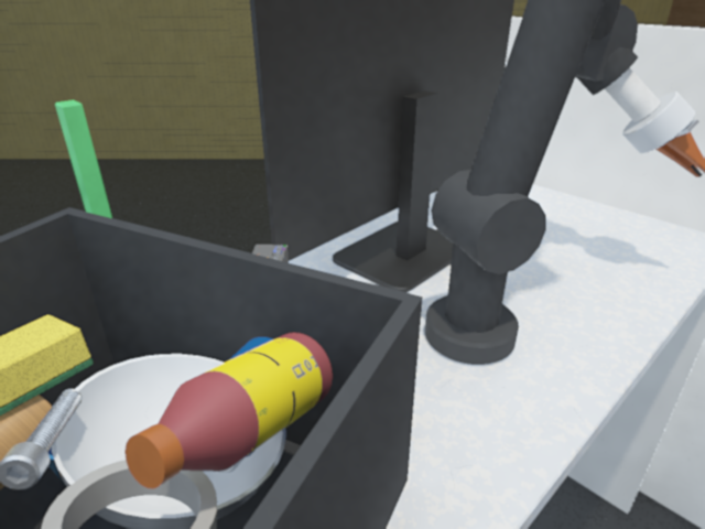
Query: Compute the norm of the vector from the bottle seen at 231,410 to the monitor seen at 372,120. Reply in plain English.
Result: The direct distance between the bottle seen at 231,410 and the monitor seen at 372,120 works out to 52.4 centimeters.
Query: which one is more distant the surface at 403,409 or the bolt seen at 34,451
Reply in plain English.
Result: Given the surface at 403,409 and the bolt seen at 34,451, the farther one from the lens is the surface at 403,409.
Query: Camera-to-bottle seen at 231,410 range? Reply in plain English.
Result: By my estimate, the bottle seen at 231,410 is 28.8 centimeters from the camera.
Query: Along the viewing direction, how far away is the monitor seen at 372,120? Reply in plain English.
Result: The camera sees the monitor seen at 372,120 at a depth of 71.6 centimeters.
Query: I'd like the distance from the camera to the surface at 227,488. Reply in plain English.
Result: The photo places the surface at 227,488 at a depth of 42.6 centimeters.
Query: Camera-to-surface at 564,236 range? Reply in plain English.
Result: From where the picture was taken, the surface at 564,236 is about 96.8 centimeters away.
